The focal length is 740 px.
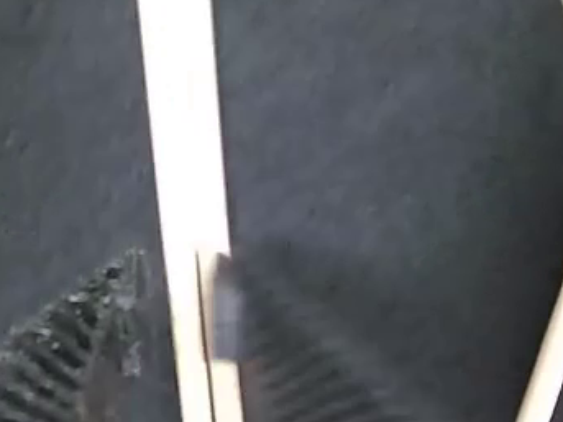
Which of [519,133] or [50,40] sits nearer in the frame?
[50,40]

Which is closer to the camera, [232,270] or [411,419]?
[411,419]

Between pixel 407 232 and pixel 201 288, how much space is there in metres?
0.04

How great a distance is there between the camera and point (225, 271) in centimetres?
12.8

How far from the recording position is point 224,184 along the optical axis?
0.14 meters

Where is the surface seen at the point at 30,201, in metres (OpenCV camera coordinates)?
(-0.045, -0.002, 0.131)

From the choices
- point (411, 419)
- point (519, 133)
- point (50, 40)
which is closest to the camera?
point (411, 419)

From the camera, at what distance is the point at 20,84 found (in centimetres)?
12.6

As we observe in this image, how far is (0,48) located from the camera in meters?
0.12

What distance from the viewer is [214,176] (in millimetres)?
137

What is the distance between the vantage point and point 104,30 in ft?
0.42

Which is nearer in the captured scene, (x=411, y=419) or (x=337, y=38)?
(x=411, y=419)

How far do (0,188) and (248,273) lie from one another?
0.05 meters

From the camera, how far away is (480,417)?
0.16 m

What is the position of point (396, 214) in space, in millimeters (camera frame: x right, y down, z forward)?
(22, 1, 146)

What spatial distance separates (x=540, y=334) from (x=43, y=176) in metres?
0.10

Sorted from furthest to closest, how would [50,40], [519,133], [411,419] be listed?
[519,133], [50,40], [411,419]

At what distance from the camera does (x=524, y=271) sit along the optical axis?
0.507 feet

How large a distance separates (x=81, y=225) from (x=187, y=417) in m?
0.04

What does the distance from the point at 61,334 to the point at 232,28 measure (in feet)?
0.20

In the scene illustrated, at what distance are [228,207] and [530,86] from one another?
0.06m

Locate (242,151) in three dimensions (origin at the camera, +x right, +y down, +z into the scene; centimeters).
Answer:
(-0.7, -1.1, 13.7)

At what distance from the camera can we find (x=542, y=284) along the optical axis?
6.15 inches
